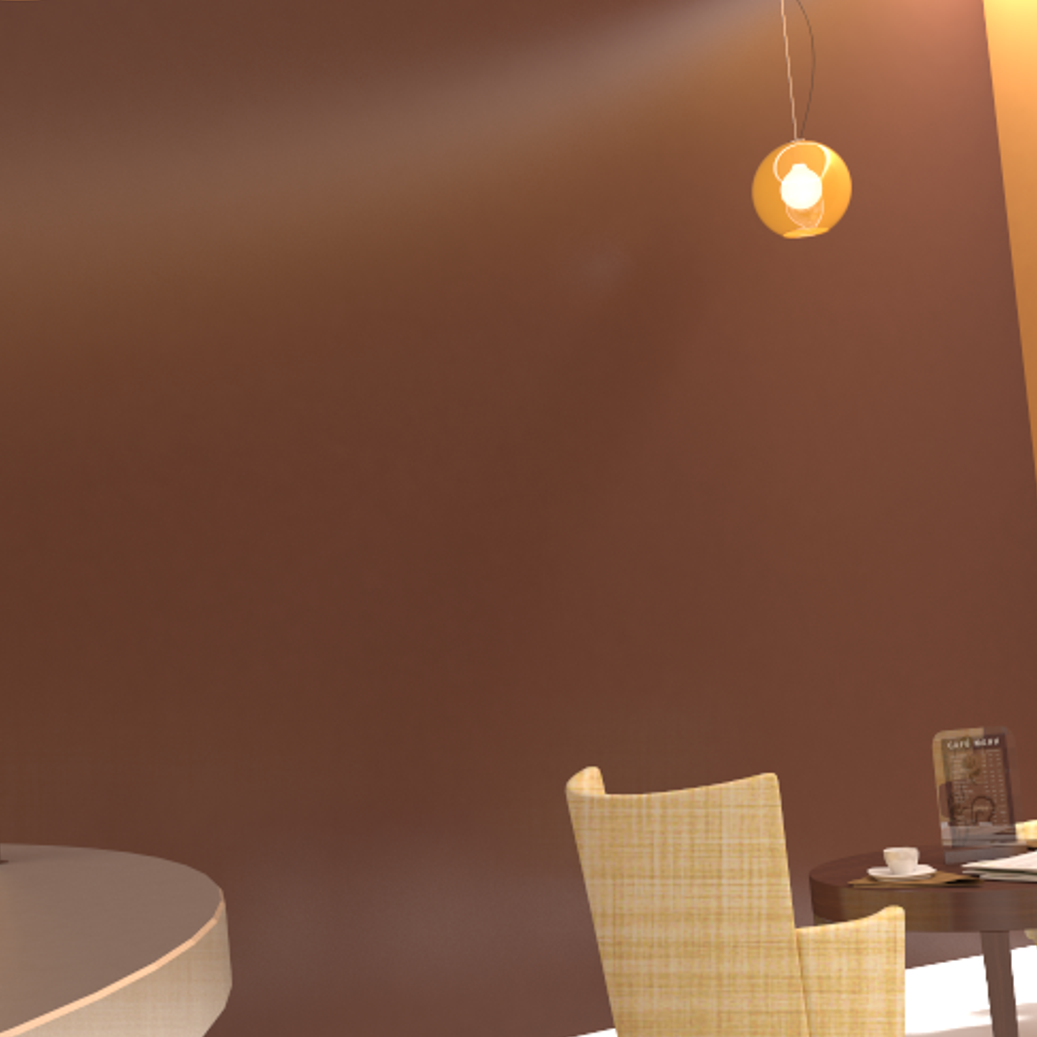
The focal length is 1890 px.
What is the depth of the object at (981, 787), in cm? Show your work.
Endpoints: (968, 728), (982, 859)
Physical size ≈ 33.4 cm
Size in the image = sqrt((982 - 968)^2 + (859 - 728)^2) = 132 px
Distance = focal length * physical size / size in the image = 1890 * 33.4 / 132 = 478.2 cm
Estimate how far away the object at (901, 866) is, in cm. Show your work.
Endpoints: (867, 870), (935, 868)
Physical size ≈ 16.5 cm
Size in the image = sqrt((935 - 867)^2 + (870 - 868)^2) = 68 px
Distance = focal length * physical size / size in the image = 1890 * 16.5 / 68 = 458.6 cm
